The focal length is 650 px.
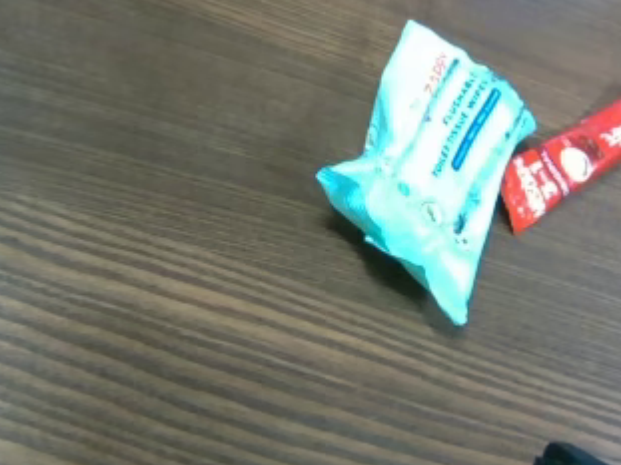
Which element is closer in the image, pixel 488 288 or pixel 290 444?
pixel 290 444

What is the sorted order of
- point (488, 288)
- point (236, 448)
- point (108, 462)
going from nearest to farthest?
point (108, 462), point (236, 448), point (488, 288)

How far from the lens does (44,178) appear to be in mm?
240

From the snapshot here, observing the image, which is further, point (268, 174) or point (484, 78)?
point (484, 78)

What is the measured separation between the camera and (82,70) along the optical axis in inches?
10.56

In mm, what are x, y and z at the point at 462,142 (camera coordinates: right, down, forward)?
(62, -38, 289)

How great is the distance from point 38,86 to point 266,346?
142 mm

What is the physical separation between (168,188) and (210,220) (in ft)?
0.071

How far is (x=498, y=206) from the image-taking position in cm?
32.8

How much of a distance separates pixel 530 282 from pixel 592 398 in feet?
0.182

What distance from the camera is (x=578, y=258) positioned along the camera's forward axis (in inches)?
13.18

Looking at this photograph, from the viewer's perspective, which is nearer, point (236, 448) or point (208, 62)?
point (236, 448)

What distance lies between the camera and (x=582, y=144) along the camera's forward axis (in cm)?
34.9

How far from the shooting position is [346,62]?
331mm

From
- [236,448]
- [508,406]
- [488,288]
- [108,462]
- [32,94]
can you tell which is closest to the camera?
[108,462]

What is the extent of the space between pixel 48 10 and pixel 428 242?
19.1 centimetres

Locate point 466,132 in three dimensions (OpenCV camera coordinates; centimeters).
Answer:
(6.4, -4.2, 29.2)

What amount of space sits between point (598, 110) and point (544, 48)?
4.6cm

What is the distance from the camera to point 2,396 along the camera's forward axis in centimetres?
20.2

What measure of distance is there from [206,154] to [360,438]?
130mm

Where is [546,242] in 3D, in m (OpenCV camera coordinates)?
(0.110, 0.005, 0.331)

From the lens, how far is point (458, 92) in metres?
0.297

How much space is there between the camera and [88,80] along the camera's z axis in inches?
10.53
